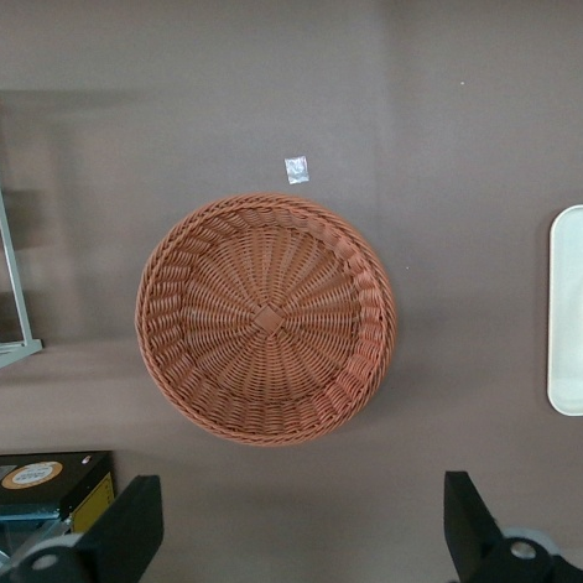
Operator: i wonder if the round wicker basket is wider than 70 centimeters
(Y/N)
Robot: N
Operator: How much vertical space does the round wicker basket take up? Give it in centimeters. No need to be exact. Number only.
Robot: 6
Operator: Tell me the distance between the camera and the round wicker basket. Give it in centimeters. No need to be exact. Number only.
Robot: 59
